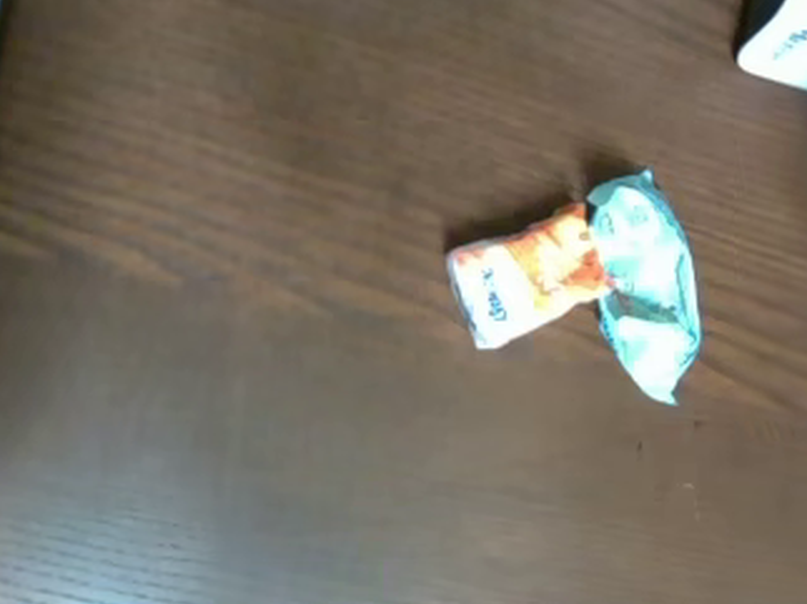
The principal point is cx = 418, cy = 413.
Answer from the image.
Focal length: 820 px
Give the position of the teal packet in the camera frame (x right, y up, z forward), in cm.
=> [11.7, 5.6, 41.1]
